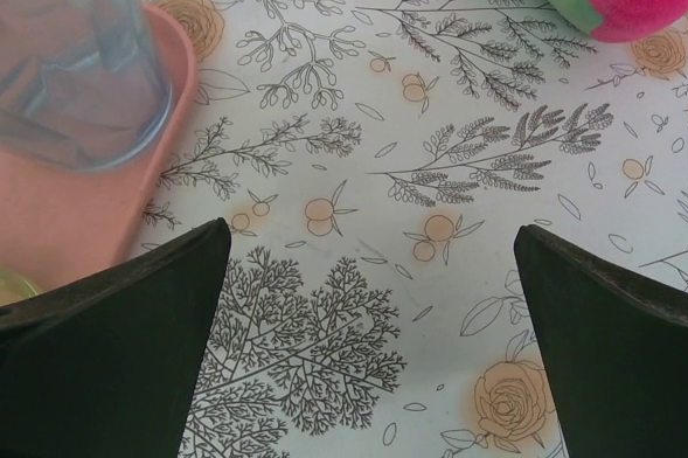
### Can you see if the salmon-pink rectangular tray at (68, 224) is left of the fingertips?
yes

